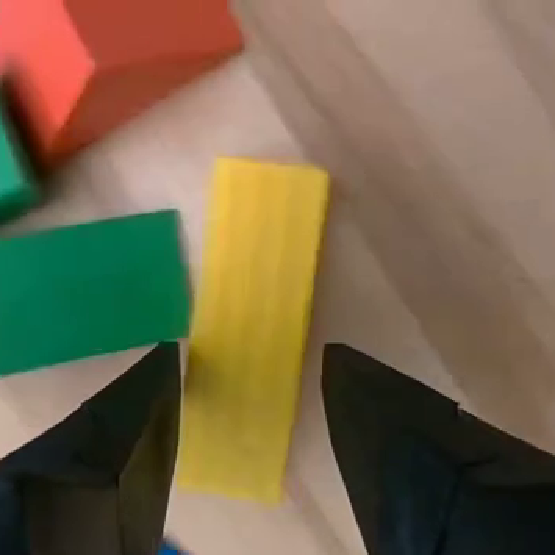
Operator: If the frame were rotated by one half-turn, where would the yellow bar sit relative to the long green block located at (28, 297), left or right?
Robot: Left
Operator: Turn this photo upside down. Is the long green block located at (28, 297) then to the left or right of the gripper?
Robot: Right
Operator: Discarding the one that sits higher in the picture, which of the orange-red wedge or the long green block located at (28, 297) is kept?
Robot: The long green block
Operator: After the wrist spins the camera half a turn around its viewing axis, where would the orange-red wedge be relative to the yellow bar: right or left?
Robot: Right
Operator: After applying np.flipud to the image, which would appear higher, the orange-red wedge or the yellow bar?
Robot: The yellow bar
Operator: A hand reaching in from which edge of the photo is less likely to knock the orange-red wedge, left or right?
Robot: Right
